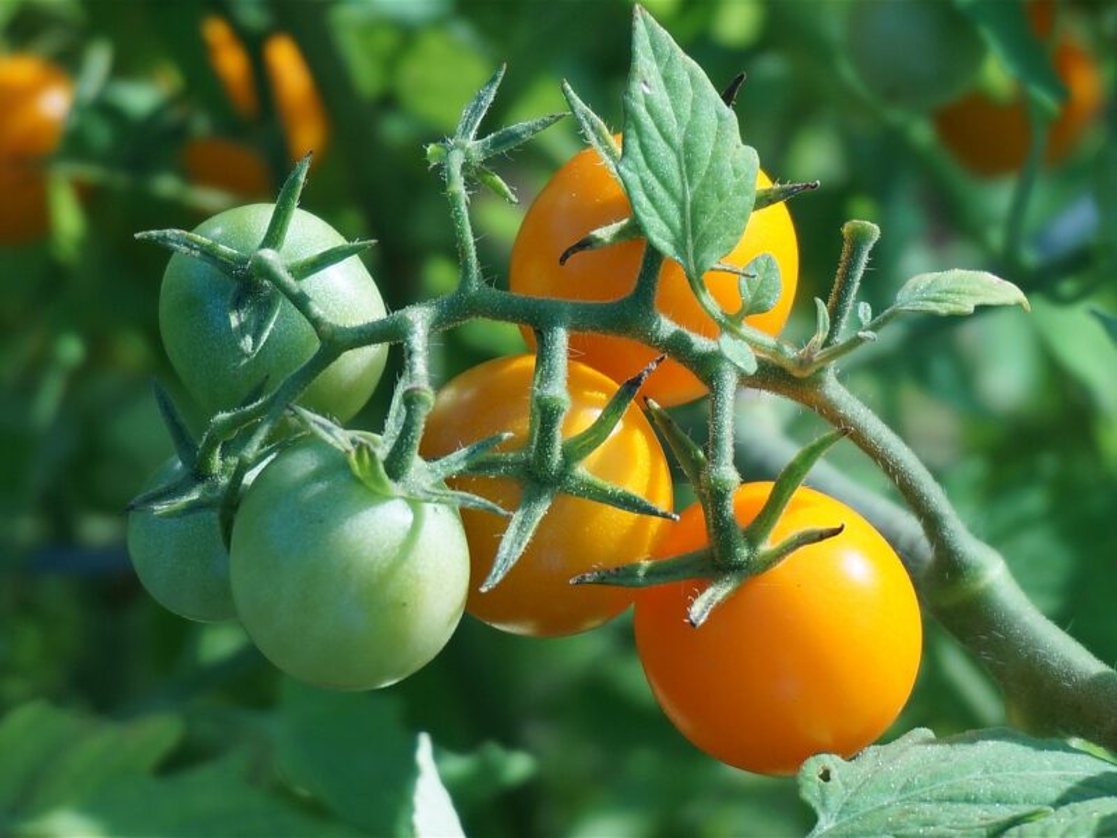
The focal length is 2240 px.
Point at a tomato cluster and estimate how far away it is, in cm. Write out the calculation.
Position in the image: (430, 560)
Opposite edges: (168, 354), (916, 650)
Apparent size = sqrt((916 - 168)**2 + (650 - 354)**2) = 804 px
True size ~ 8.3 cm
Depth = focal length * true size / apparent size = 2240 * 8.3 / 804 = 23.1 cm
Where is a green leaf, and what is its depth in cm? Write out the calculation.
Position in the image: (957, 292)
Opposite edges: (897, 293), (1022, 292)
Apparent size = sqrt((1022 - 897)**2 + (293 - 292)**2) = 125 px
True size ~ 1.3 cm
Depth = focal length * true size / apparent size = 2240 * 1.3 / 125 = 23.3 cm
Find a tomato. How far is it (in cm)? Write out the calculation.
Position in the image: (786, 643)
Opposite edges: (658, 699), (909, 584)
Apparent size = sqrt((909 - 658)**2 + (699 - 584)**2) = 276 px
True size ~ 2.9 cm
Depth = focal length * true size / apparent size = 2240 * 2.9 / 276 = 23.5 cm
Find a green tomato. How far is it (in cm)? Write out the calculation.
Position in the image: (345, 573)
Opposite edges: (247, 492), (437, 651)
Apparent size = sqrt((437 - 247)**2 + (651 - 492)**2) = 248 px
True size ~ 2.4 cm
Depth = focal length * true size / apparent size = 2240 * 2.4 / 248 = 21.7 cm
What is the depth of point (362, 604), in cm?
21.2
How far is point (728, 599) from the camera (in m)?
0.230
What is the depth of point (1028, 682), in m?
0.243
